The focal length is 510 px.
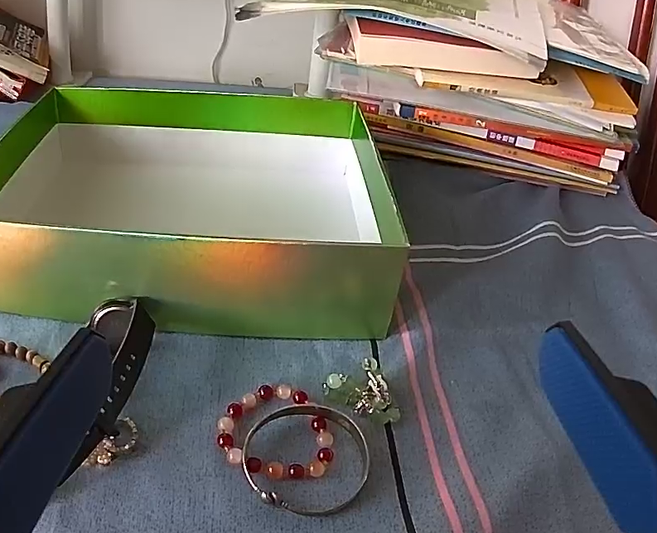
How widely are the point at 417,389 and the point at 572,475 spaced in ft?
0.340

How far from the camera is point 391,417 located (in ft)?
0.864

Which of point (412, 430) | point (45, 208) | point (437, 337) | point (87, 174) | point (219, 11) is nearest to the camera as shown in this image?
point (412, 430)

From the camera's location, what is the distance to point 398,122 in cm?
45.2

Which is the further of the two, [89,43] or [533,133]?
[89,43]

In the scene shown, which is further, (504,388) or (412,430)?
(504,388)

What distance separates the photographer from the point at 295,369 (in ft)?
0.944

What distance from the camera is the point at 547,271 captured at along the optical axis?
1.218 ft

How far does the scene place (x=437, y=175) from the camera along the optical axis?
0.460 metres

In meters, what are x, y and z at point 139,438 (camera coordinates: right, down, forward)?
(-0.094, 0.090, 0.237)

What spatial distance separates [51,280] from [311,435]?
166mm

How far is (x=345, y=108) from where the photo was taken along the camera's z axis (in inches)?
16.55

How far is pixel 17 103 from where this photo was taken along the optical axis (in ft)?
1.570

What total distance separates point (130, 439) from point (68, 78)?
1.738 ft

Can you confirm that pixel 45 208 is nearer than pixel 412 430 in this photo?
No

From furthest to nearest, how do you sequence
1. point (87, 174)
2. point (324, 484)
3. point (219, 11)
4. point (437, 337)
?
1. point (219, 11)
2. point (87, 174)
3. point (437, 337)
4. point (324, 484)

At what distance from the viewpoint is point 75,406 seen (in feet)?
0.287

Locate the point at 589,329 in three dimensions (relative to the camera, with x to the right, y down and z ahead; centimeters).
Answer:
(18.5, 5.1, 33.0)

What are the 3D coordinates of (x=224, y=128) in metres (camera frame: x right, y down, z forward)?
(-0.090, -0.117, 0.421)

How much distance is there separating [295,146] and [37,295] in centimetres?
25.6

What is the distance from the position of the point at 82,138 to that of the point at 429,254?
0.315 meters

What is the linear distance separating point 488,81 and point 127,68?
19.53 inches

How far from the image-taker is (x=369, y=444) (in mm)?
254
